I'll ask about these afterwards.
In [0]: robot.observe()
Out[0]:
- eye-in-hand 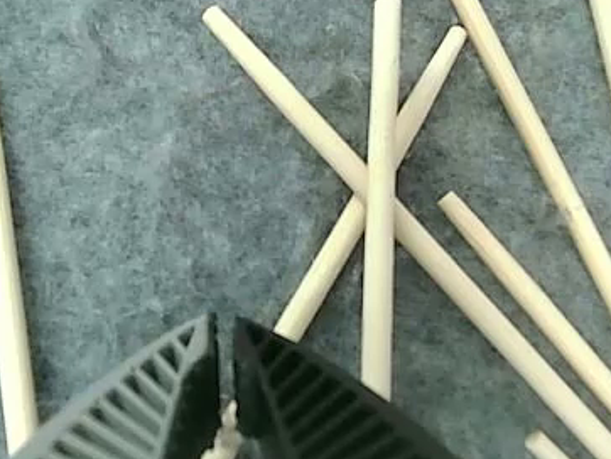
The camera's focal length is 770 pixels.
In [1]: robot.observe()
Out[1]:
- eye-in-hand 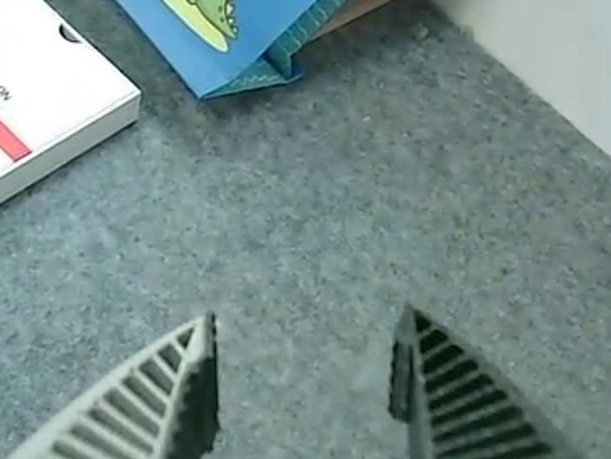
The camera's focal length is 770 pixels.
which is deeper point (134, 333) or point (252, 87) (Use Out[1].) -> point (252, 87)
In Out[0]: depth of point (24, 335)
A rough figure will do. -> Roughly 15 centimetres from the viewpoint.
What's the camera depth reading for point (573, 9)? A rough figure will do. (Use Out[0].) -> Approximately 19 centimetres.
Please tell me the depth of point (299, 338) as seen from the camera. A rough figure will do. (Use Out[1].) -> I'd estimate 31 centimetres.
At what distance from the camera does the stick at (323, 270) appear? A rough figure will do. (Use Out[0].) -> I'd say 16 centimetres.
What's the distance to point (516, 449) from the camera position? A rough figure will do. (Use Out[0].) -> About 17 centimetres from the camera.
